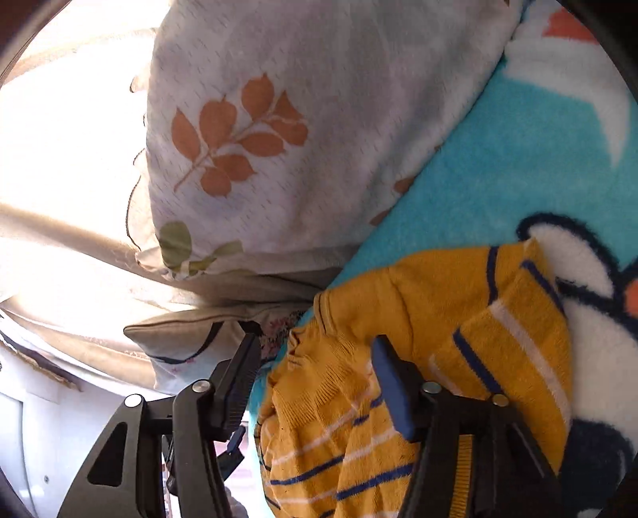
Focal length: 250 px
1. Range to the spot at (272, 242)?
Options: 203 millimeters | 119 millimeters
203 millimeters
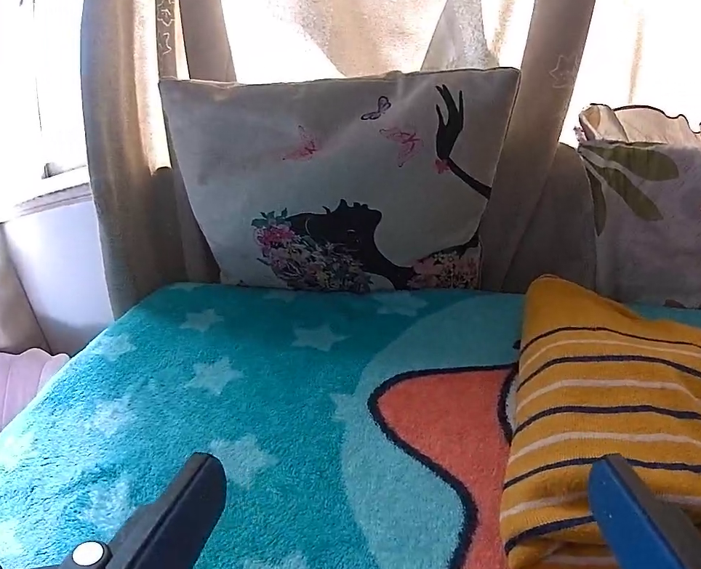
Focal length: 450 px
2. Range to the spot at (133, 373)?
Options: 416 millimeters | 884 millimeters | 1876 millimeters | 3983 millimeters
416 millimeters
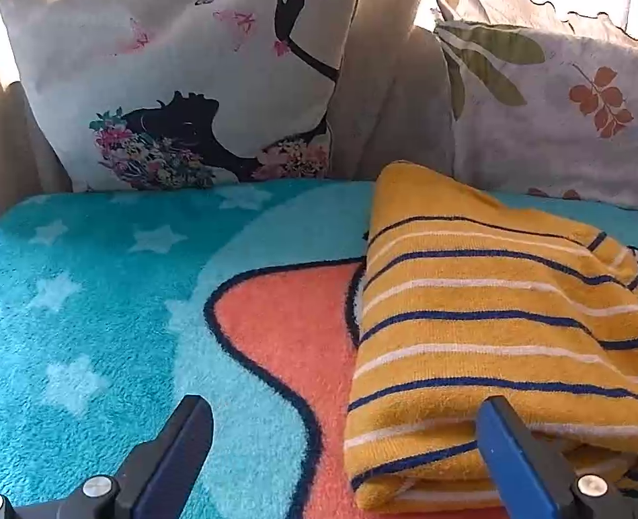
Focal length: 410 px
3. Range to the spot at (187, 273)?
Options: 603 millimeters | 330 millimeters | 181 millimeters | 1101 millimeters
330 millimeters
